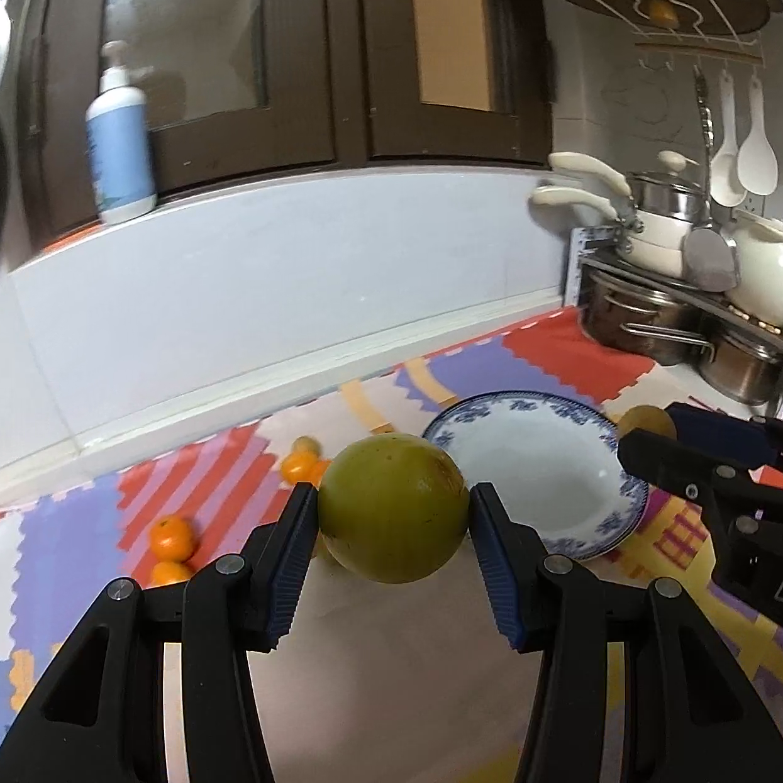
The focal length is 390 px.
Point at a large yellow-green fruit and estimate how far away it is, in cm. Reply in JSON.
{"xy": [392, 500], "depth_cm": 9.5}
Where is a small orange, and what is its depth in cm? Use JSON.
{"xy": [172, 537], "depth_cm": 24.9}
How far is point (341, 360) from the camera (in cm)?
43.6
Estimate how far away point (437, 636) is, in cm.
21.4
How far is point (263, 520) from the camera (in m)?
0.301
